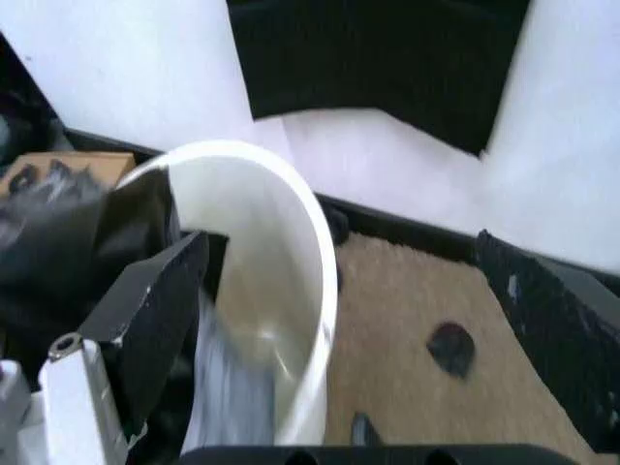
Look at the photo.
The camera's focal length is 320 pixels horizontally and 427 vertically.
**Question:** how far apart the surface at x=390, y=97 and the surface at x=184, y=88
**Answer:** 35.9 cm

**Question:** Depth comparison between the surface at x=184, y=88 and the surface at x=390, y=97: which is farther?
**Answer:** The surface at x=184, y=88

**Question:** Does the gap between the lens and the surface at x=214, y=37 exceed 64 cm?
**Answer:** Nope

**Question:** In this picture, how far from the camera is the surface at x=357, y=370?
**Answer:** 47.5 cm

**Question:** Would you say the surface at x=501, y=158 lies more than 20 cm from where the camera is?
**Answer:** Yep

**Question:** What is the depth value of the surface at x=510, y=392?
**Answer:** 43.2 cm

